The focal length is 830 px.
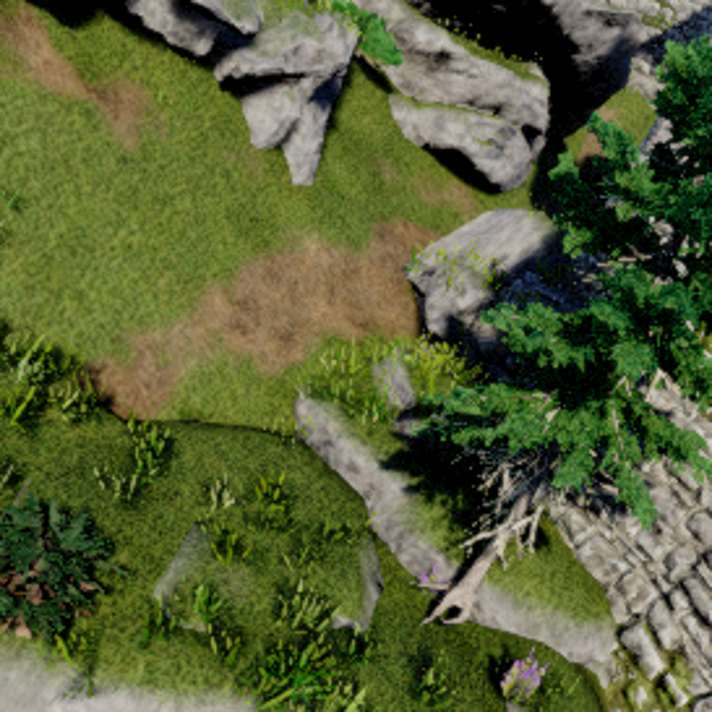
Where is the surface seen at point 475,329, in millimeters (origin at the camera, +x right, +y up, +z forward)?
(2561, 453, 17418)

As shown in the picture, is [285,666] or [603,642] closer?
[285,666]

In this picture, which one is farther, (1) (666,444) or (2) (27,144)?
(2) (27,144)

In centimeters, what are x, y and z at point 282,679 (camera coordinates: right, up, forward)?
(-85, -388, 963)

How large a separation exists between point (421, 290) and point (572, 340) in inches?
341

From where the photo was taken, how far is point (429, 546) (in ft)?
44.4

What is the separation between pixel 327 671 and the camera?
10.2m

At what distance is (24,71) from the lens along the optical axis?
51.6ft

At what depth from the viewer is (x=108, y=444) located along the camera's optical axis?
13.2 m

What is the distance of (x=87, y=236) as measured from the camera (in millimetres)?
15296

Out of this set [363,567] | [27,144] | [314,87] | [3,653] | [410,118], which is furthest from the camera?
[410,118]

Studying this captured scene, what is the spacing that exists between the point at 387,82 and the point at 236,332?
10.3 metres

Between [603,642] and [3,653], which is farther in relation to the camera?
[603,642]

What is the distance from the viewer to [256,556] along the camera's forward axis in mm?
11750

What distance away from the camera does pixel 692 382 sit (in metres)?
10.9

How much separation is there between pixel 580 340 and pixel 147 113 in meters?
10.2

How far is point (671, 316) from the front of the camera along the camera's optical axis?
972cm

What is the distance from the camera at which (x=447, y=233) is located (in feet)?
72.6

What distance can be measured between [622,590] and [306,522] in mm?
5522

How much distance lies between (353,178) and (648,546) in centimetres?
1132

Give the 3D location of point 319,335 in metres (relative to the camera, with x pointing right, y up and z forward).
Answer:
(-0.66, 0.31, 17.30)

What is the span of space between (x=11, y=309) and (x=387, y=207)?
9.70m

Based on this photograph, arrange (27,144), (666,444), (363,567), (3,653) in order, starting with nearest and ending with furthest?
(3,653) < (666,444) < (363,567) < (27,144)
